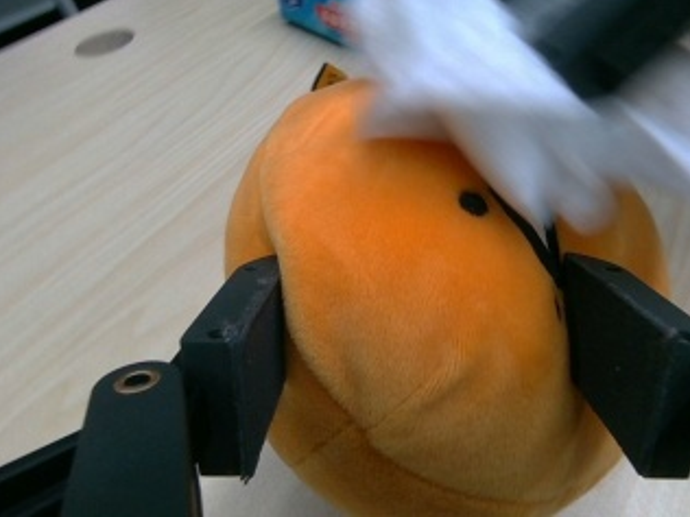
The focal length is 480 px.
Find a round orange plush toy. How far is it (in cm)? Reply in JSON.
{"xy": [437, 424], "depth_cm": 7.6}
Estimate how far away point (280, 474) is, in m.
0.159
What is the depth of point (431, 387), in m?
0.075
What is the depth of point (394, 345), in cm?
7.6
